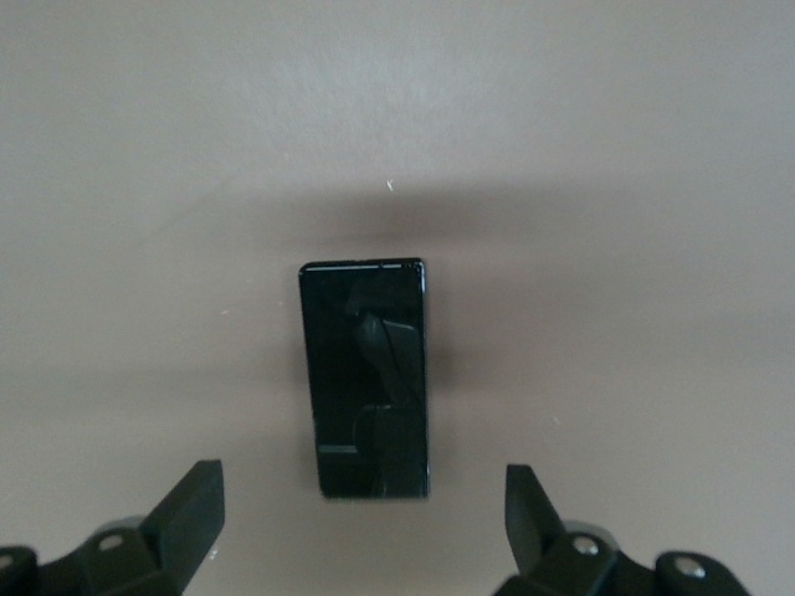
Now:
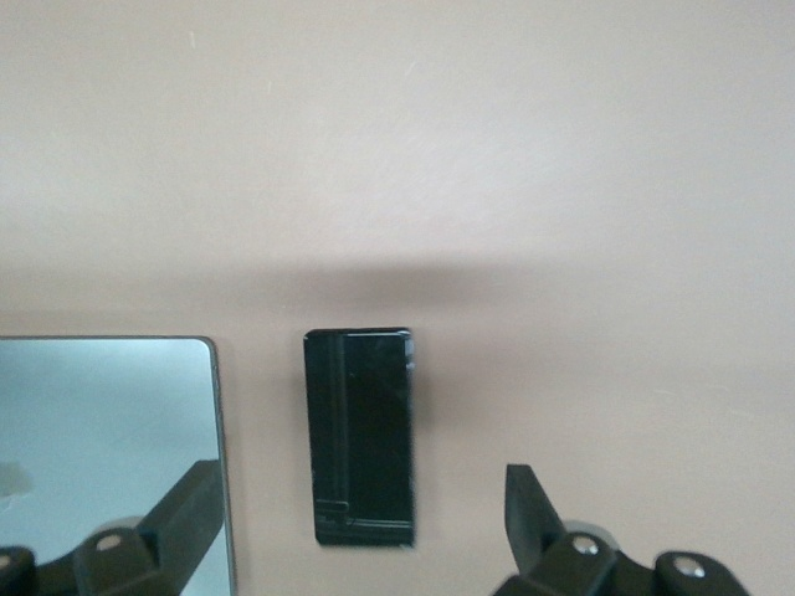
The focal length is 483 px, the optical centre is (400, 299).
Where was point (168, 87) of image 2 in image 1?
out of view
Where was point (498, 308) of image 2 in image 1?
[6, 229]
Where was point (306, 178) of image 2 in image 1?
out of view
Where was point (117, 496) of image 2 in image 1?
out of view
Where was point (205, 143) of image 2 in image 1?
out of view
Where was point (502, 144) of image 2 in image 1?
out of view
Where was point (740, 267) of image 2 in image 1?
[271, 166]
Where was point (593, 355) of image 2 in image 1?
[128, 278]
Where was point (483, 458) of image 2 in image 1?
[41, 398]
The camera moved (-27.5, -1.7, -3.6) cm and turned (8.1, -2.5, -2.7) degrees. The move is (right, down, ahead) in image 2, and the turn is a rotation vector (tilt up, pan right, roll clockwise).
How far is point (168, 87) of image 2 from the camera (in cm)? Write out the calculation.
In image 1: out of view, so can't triangulate
Estimated depth ≈ 31.0 cm
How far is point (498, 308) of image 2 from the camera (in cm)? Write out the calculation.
In image 1: (6, 229)
Lens distortion: small
With the camera's turn undone = (6, 229) rotated by (-8.1, 2.5, 2.7) degrees = (46, 282)
Shift in x = 46 − 498 = -452 px
Pixels from centre = 46 − 400 = -354 px
Depth = (focal length × move right − pixels from centre × move ahead) ÷ shift = (483 × (-27.5) − (-354) × (-3.6)) ÷ (-452) = (-13282.5 − 1274.4) ÷ (-452) = -14556.9 ÷ (-452) = 32.2 cm
